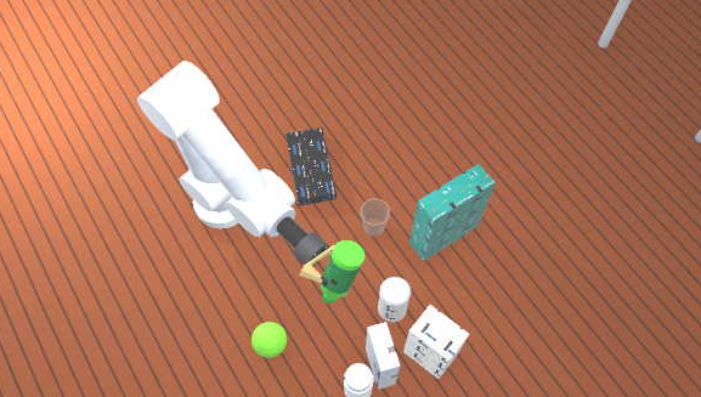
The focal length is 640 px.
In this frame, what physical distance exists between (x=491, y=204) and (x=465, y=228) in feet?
0.407

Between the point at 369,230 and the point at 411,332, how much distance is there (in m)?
0.320

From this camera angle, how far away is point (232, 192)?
1347 mm

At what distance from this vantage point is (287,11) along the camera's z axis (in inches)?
74.22

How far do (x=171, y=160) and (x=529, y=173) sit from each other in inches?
35.85

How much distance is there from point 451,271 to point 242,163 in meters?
0.550

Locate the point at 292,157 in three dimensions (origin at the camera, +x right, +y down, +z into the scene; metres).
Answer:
(-0.146, -0.103, 1.610)

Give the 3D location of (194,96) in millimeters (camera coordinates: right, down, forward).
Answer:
(-288, -189, 1202)

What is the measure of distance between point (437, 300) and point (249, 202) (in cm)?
48.5

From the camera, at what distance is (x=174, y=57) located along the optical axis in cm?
180.2

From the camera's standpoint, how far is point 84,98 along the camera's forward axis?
5.689 feet

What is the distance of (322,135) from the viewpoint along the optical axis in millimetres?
1642

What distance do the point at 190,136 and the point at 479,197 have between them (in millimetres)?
612

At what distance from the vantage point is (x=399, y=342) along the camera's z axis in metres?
1.414

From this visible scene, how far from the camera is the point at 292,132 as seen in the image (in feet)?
5.397

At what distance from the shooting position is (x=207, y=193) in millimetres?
1414

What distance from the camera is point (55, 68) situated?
178.3 centimetres

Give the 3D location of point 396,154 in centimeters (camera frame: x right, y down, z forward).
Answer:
(11.9, -11.2, 165.2)
